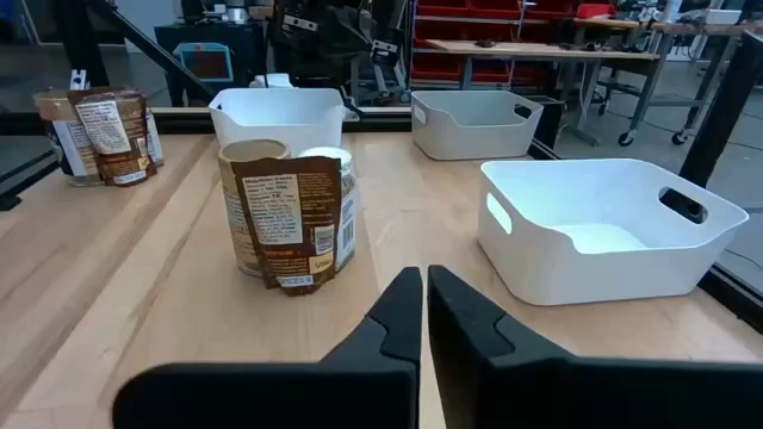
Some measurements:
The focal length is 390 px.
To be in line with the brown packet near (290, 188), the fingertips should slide 8.2 centimetres left.
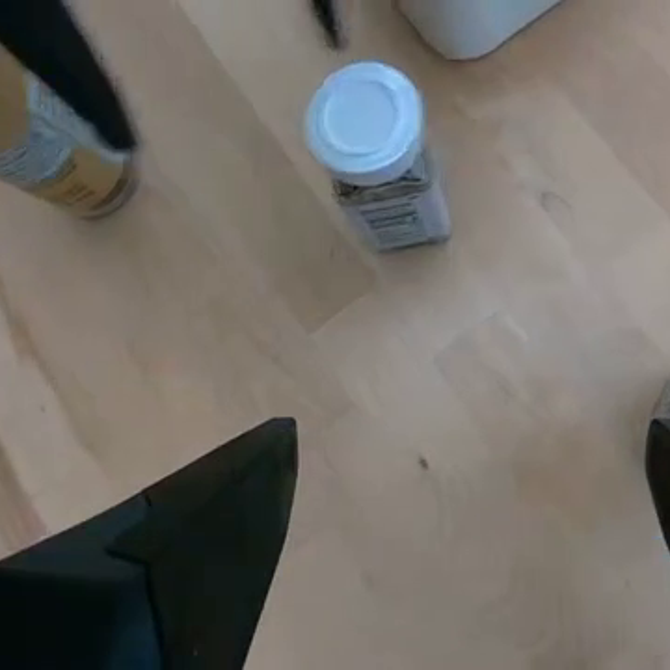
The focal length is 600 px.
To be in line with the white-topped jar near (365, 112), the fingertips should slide 3.0 centimetres left.
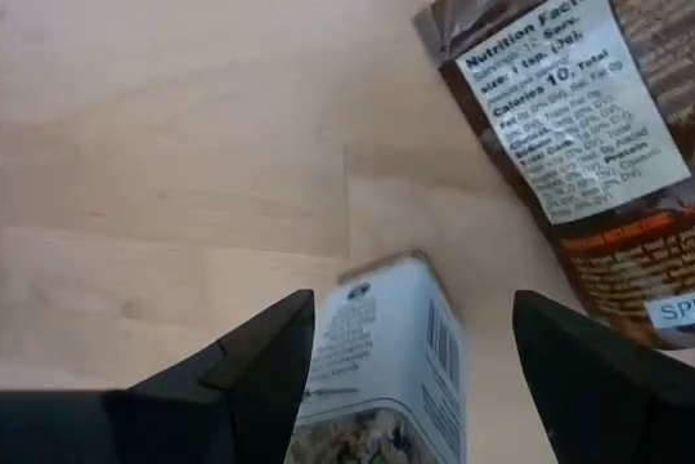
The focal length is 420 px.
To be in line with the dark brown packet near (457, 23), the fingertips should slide 1.3 centimetres right.
